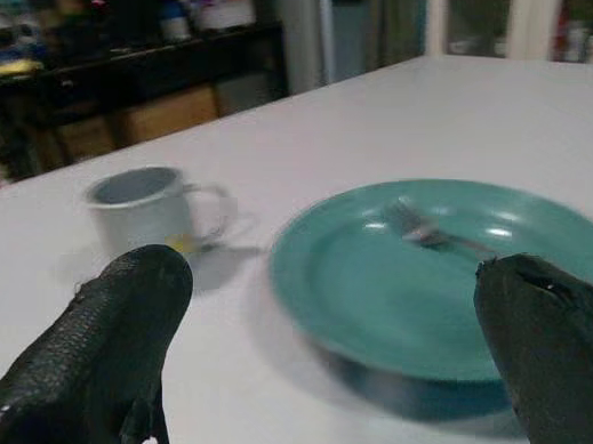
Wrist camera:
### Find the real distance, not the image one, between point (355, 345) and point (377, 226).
146 millimeters

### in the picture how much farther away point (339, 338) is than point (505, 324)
162 millimeters

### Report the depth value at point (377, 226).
375 millimeters

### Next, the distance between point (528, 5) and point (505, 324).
1395 millimeters

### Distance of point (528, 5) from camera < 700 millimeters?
no

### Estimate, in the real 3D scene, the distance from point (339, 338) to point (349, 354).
19 millimeters

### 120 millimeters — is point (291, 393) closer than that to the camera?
no

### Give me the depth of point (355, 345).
247 millimeters

